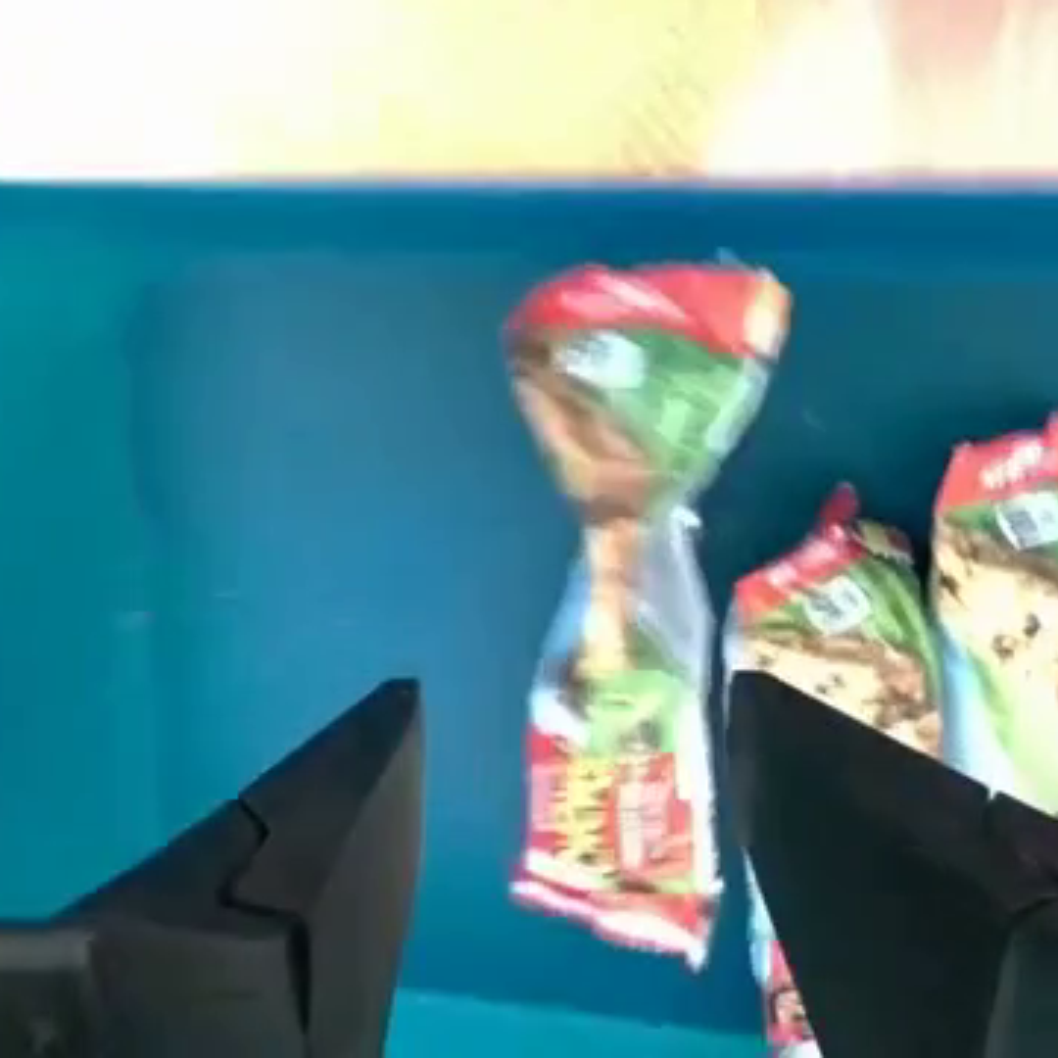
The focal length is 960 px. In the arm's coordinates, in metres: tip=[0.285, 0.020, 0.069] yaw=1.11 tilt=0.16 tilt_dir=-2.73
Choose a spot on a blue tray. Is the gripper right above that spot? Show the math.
Blue tray: at (201, 512)
Going straight down, the gripper lands at: (584, 550)
Offset right in the picture ≈ -0.074 m
Offset up in the picture ≈ 0.006 m
Picture right, in the arm's axes = (cos(yaw), sin(yaw)) = (cos(1.11), sin(1.11)) = (0.445, 0.896)
Picture up, in the arm's axes = (-sin(yaw), cos(yaw)) = (-0.896, 0.445)
Move = offset right · picture right + offset up · picture up = -0.074 · (0.445, 0.896) + 0.006 · (-0.896, 0.445) = (-0.038, -0.064) m
Target = tip + move = (0.285, 0.020) + (-0.038, -0.064) = (0.247, -0.044) m
Length of the move = √((-0.038)² + (-0.064)²) = 0.074 m
Lined up (within 0.02 m)? 0.074 ≥ 0.02, so no
